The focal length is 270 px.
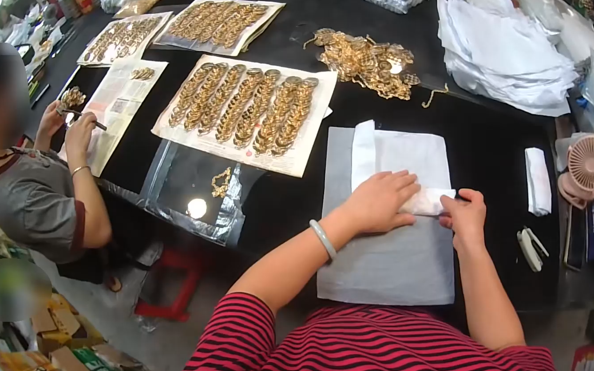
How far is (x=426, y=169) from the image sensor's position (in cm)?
50.3

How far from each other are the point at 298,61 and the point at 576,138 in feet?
2.400

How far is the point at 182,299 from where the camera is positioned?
3.441 ft

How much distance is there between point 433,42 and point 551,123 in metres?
0.440

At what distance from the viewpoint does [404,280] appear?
42.8cm

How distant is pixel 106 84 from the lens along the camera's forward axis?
695 mm

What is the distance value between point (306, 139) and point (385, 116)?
186 millimetres

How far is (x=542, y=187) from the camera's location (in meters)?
0.433

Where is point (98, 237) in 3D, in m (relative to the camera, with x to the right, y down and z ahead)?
(-0.426, 0.120, 0.462)

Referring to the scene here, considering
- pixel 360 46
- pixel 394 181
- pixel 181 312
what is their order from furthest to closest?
pixel 181 312, pixel 360 46, pixel 394 181

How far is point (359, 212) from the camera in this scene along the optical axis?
43.4 centimetres

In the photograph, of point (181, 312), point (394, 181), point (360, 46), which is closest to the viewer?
point (394, 181)

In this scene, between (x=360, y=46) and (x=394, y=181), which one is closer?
(x=394, y=181)

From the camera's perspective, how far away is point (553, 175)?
471 mm

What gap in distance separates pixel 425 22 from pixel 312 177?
2.196 ft

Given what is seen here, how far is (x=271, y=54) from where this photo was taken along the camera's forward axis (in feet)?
2.181

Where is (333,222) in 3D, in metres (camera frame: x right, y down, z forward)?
(0.058, 0.059, 0.429)

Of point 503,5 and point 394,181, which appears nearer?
point 394,181

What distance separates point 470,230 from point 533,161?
1.044ft

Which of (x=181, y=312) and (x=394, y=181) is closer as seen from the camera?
(x=394, y=181)

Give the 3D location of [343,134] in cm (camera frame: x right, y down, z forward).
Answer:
(9.5, -10.4, 55.0)

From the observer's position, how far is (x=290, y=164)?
0.528 metres

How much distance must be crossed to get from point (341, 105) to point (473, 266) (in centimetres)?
41.8
